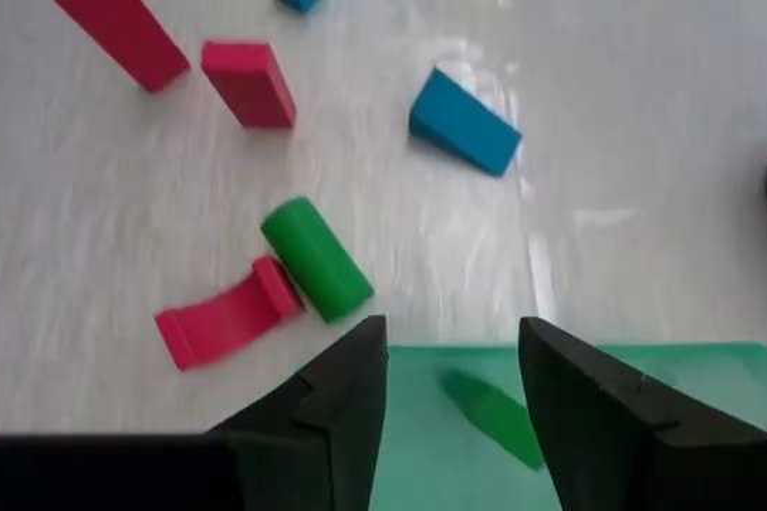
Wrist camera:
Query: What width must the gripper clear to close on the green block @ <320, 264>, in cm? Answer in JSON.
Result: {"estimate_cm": 2.9}
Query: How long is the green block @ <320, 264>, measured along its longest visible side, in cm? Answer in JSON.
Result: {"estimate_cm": 6.4}
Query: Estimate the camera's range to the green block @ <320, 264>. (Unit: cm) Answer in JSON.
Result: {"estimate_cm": 22.9}
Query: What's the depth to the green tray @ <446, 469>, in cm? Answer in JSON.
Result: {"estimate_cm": 24.0}
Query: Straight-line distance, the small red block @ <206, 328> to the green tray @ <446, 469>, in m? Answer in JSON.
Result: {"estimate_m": 0.143}
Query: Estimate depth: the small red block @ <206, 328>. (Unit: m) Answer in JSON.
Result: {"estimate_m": 0.228}
